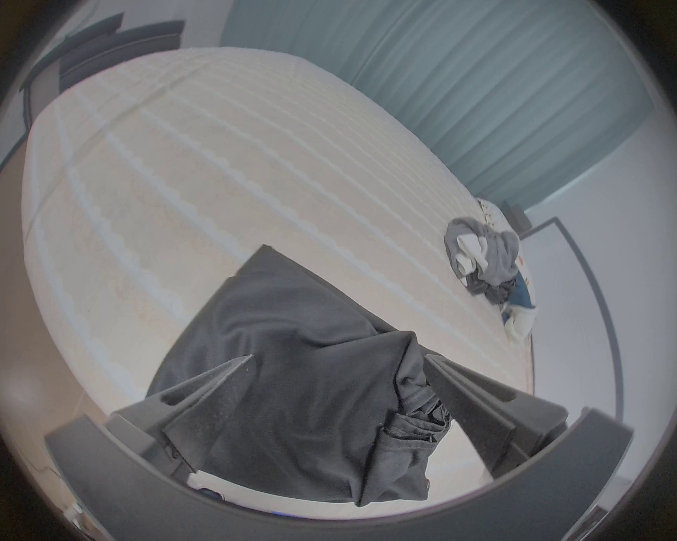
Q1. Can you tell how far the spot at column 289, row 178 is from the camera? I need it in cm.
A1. approx. 24 cm

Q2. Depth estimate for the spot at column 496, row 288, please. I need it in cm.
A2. approx. 41 cm

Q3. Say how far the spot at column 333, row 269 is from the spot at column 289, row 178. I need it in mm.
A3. approx. 145 mm

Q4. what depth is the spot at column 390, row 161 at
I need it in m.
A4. approx. 0.45 m

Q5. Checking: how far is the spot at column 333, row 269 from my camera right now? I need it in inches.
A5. approx. 8 in

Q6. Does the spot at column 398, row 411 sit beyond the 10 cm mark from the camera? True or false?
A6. true

